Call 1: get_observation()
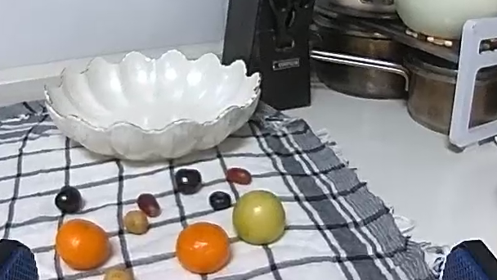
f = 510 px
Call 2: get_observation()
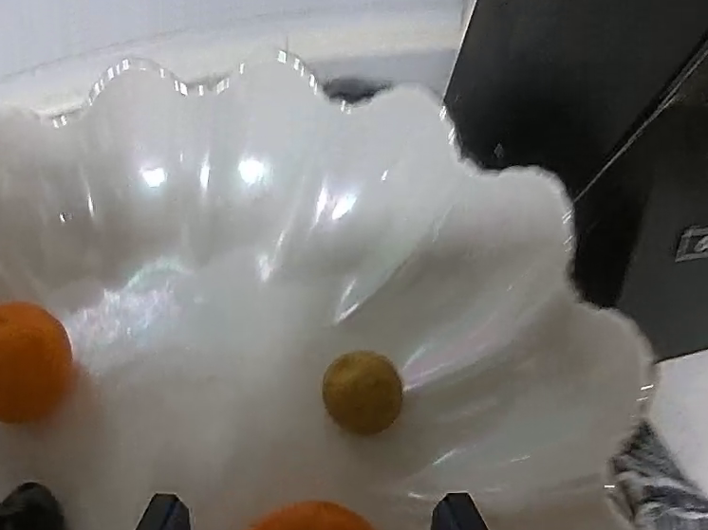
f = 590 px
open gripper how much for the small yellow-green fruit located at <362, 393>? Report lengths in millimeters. 26 millimeters
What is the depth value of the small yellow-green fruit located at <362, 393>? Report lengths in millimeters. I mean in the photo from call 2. 183 millimeters
